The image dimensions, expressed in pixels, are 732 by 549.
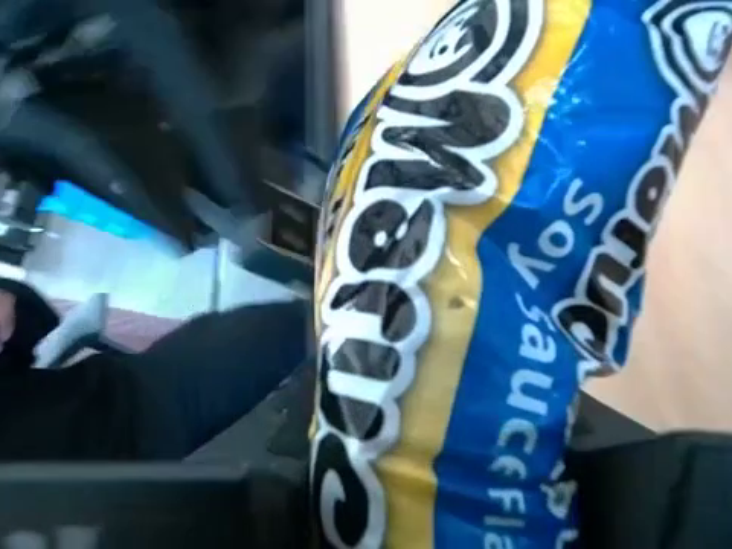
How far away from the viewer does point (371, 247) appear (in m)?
0.065

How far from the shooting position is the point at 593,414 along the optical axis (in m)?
0.068

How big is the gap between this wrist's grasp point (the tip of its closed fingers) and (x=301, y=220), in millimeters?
178

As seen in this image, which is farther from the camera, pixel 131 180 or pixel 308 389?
pixel 131 180

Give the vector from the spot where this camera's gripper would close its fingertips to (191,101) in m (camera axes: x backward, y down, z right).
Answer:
(-0.036, -0.070, -0.059)

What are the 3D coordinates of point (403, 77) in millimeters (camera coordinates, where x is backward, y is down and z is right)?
(-73, -29, 5)

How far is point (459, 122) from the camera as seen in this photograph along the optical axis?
0.065 meters

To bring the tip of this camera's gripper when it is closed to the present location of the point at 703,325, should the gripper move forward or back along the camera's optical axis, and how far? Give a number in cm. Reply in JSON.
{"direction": "forward", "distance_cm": 3.0}

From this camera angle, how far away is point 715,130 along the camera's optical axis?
0.156 m

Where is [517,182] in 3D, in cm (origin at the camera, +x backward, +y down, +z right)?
(-6.1, -1.1, 1.8)

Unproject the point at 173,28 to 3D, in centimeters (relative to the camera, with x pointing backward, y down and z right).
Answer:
(-13.8, -7.0, -5.5)

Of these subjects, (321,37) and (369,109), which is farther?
(321,37)

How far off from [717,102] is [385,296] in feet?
0.520

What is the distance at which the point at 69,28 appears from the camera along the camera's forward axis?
0.533 ft

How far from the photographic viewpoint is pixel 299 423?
2.59 inches

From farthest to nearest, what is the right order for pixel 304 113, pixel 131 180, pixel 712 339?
pixel 304 113 → pixel 131 180 → pixel 712 339

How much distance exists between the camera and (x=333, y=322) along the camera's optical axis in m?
0.063

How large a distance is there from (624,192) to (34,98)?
0.593ft

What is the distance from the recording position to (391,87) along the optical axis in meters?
0.074

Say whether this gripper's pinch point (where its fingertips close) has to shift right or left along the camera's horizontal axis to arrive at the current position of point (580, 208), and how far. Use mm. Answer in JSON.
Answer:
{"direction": "right", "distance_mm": 18}

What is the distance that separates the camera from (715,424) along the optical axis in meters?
0.130

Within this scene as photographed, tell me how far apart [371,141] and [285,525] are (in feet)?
0.168

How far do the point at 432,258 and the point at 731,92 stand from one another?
155mm

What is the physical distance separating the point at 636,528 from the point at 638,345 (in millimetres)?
117

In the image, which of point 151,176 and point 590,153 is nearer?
point 590,153

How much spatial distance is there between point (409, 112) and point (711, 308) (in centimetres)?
11.9

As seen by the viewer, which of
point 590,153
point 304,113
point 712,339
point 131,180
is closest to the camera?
point 590,153
